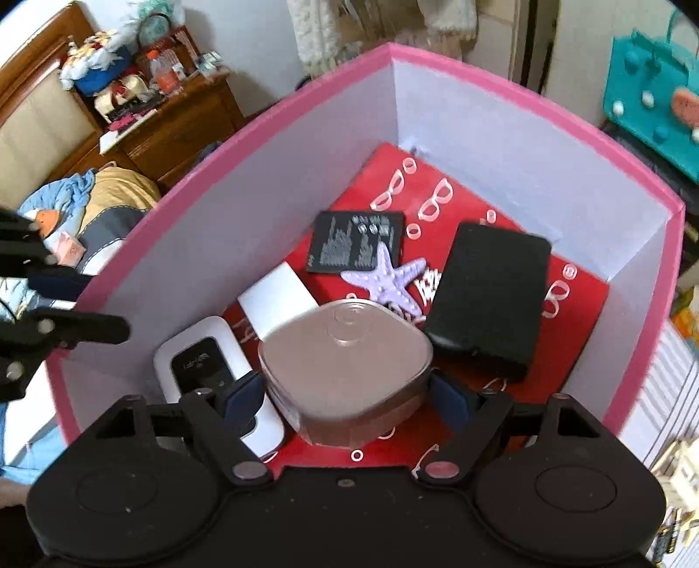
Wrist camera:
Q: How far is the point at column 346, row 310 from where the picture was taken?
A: about 5.9 in
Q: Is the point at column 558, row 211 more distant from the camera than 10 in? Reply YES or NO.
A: NO
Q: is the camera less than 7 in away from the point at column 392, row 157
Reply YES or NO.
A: NO
